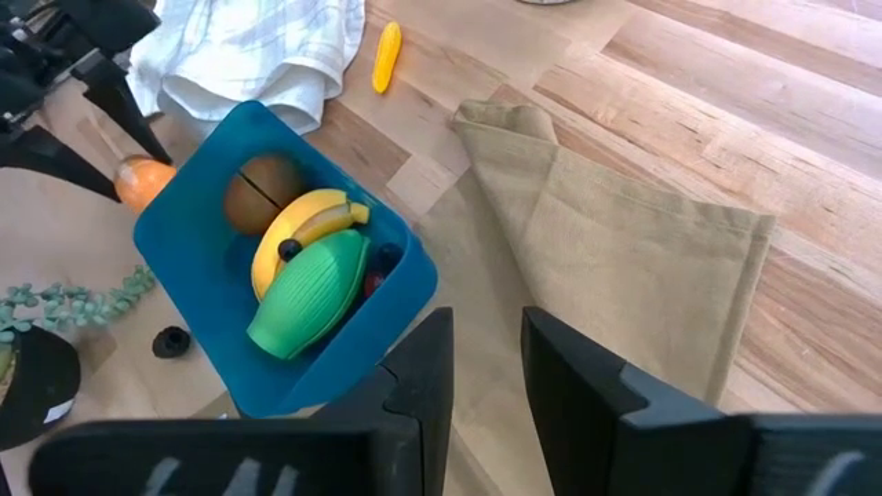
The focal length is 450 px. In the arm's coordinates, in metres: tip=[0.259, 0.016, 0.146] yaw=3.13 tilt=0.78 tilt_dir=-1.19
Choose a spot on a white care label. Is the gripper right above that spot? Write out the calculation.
White care label: pixel (57, 412)
Spot straight below the gripper: (569, 372)
Error right in the image ≈ -0.377 m
Error up in the image ≈ -0.023 m
Image right, in the arm's axes = (cos(yaw), sin(yaw)) = (cos(3.13), sin(3.13)) = (-1.000, 0.012)
Image up, in the arm's axes = (-sin(yaw), cos(yaw)) = (-0.012, -1.000)
Move = error right × image right + error up × image up = -0.377 × (-1.000, 0.012) + (-0.023) × (-0.012, -1.000) = (0.377, 0.018) m
Target = tip + move = (0.259, 0.016) + (0.377, 0.018) = (0.636, 0.034) m
Distance to move = √(0.377² + 0.018²) = 0.377 m
Lined up (within 0.02 m)? 0.377 ≥ 0.02, so no
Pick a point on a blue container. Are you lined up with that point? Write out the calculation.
Blue container: pixel (197, 254)
Spot straight below the gripper: (569, 372)
Error right in the image ≈ -0.253 m
Error up in the image ≈ 0.087 m
Image right, in the arm's axes = (cos(yaw), sin(yaw)) = (cos(3.13), sin(3.13)) = (-1.000, 0.012)
Image up, in the arm's axes = (-sin(yaw), cos(yaw)) = (-0.012, -1.000)
Move = error right × image right + error up × image up = -0.253 × (-1.000, 0.012) + 0.087 × (-0.012, -1.000) = (0.252, -0.090) m
Target = tip + move = (0.259, 0.016) + (0.252, -0.090) = (0.511, -0.074) m
Distance to move = √(0.252² + (-0.090)²) = 0.268 m
Lined up (within 0.02 m)? 0.268 ≥ 0.02, so no
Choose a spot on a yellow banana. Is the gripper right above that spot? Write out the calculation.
Yellow banana: pixel (320, 214)
Spot straight below the gripper: (569, 372)
Error right in the image ≈ -0.146 m
Error up in the image ≈ 0.101 m
Image right, in the arm's axes = (cos(yaw), sin(yaw)) = (cos(3.13), sin(3.13)) = (-1.000, 0.012)
Image up, in the arm's axes = (-sin(yaw), cos(yaw)) = (-0.012, -1.000)
Move = error right × image right + error up × image up = -0.146 × (-1.000, 0.012) + 0.101 × (-0.012, -1.000) = (0.145, -0.103) m
Target = tip + move = (0.259, 0.016) + (0.145, -0.103) = (0.404, -0.087) m
Distance to move = √(0.145² + (-0.103)²) = 0.178 m
Lined up (within 0.02 m)? 0.178 ≥ 0.02, so no
